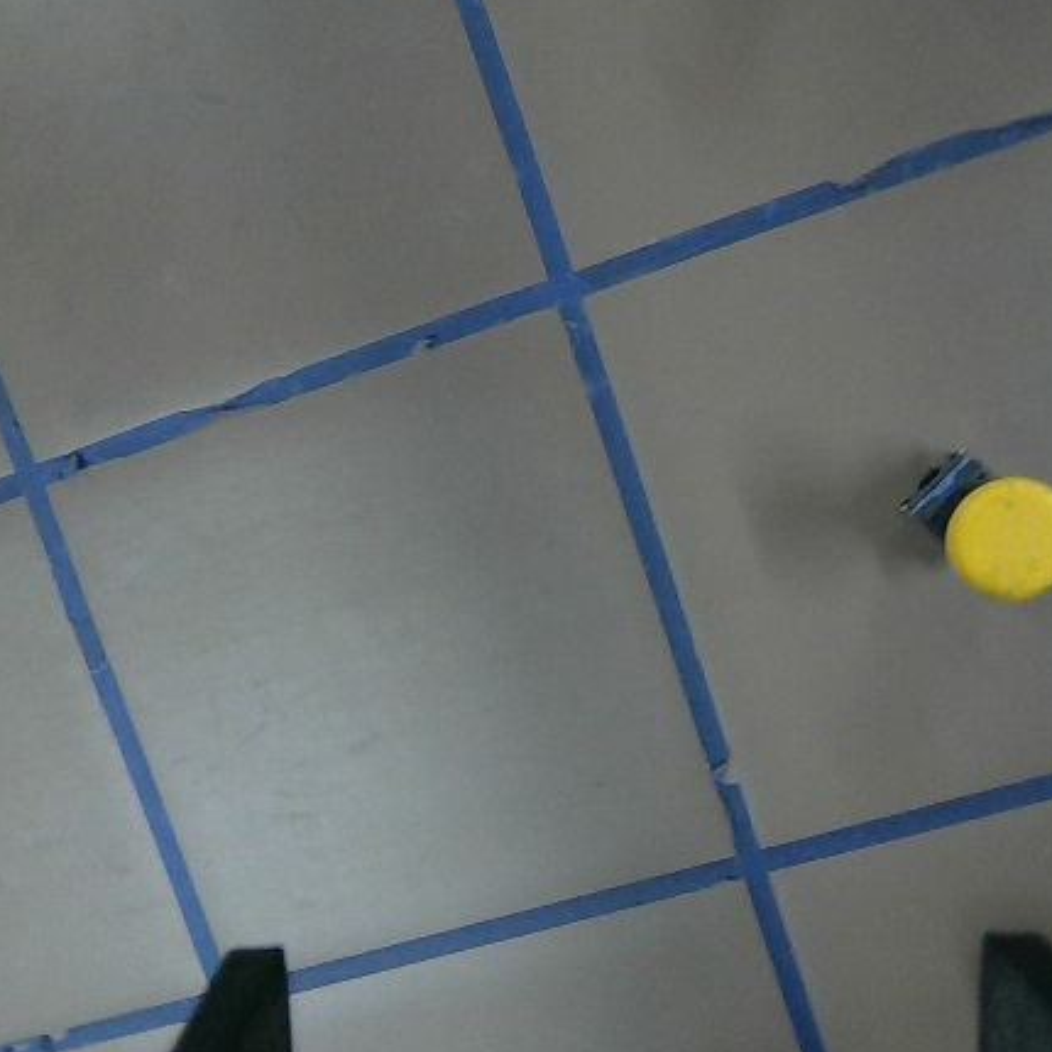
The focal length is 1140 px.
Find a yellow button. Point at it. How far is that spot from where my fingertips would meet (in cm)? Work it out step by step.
Where the fingertips would meet: at (626, 965), depth ≈ 16.0 cm
Yellow button: at (1014, 537), depth ≈ 34.8 cm
Forward = object depth − fingertip depth = 34.8 − 16.0 = 18.8 cm
Right of the fingertips ≈ 13.2 cm
Down from the fingertips ≈ -6.3 cm
Straight-line distance = √(forward² + right² + down²) = √(18.8² + 13.2² + (-6.3)²) = 23.8 cm
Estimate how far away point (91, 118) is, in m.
0.45
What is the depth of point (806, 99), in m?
0.41
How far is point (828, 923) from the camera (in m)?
0.46
